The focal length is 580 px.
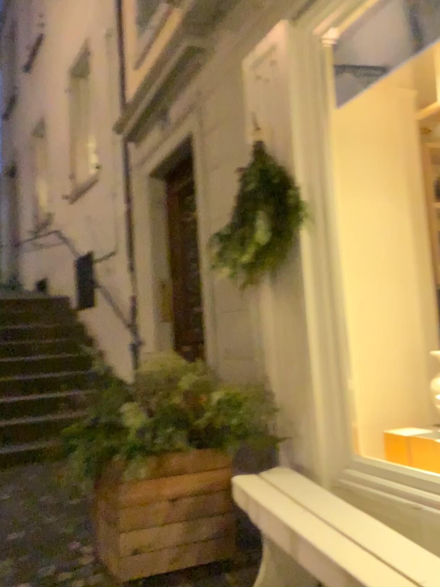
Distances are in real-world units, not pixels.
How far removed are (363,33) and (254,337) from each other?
1.54m

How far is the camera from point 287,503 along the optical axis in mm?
2185

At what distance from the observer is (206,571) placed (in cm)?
260

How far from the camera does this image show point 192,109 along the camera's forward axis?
382 centimetres

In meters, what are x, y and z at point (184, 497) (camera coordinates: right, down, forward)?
(-0.15, 0.88, 2.54)

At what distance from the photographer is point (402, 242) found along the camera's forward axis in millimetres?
2668

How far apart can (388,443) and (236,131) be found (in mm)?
1807

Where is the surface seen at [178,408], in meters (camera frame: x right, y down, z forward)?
(-0.18, 0.51, 2.61)

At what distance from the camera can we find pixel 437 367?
8.72 ft

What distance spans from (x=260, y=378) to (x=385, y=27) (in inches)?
68.4

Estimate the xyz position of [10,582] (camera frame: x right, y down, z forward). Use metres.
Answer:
(-0.92, 1.27, 2.61)

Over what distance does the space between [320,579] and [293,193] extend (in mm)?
1505

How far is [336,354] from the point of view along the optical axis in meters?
2.46

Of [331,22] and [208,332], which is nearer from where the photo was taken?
[331,22]

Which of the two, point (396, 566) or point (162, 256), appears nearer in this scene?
point (396, 566)

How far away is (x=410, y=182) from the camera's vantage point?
275 centimetres

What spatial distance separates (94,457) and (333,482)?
103 centimetres

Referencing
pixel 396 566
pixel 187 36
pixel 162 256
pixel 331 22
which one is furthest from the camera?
pixel 162 256

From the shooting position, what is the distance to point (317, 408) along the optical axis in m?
2.48

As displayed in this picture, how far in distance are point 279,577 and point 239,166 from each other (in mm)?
1981

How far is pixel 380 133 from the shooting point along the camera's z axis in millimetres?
2685

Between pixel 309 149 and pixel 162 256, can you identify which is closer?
pixel 309 149

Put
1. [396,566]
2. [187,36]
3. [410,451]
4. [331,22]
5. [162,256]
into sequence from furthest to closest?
[162,256] → [187,36] → [331,22] → [410,451] → [396,566]
